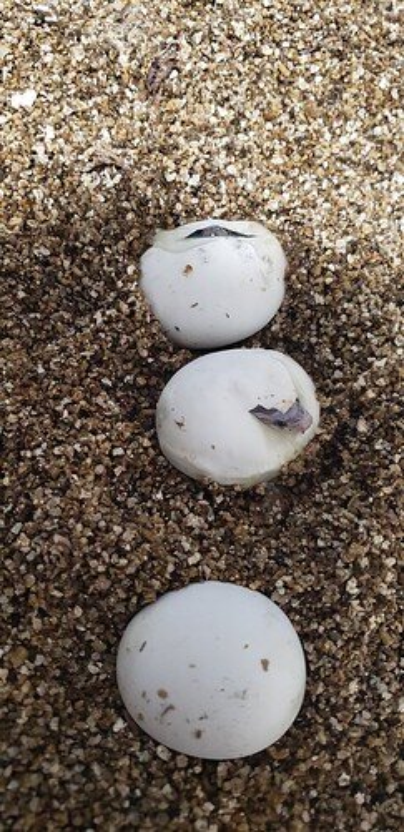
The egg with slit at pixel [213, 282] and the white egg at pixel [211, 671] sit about 9.6cm from each other.
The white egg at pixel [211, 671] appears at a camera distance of 31.8cm.
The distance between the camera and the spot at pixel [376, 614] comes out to 34.6cm.
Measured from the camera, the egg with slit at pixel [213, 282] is 35.7cm away.
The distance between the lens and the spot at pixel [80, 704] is 33.0cm.
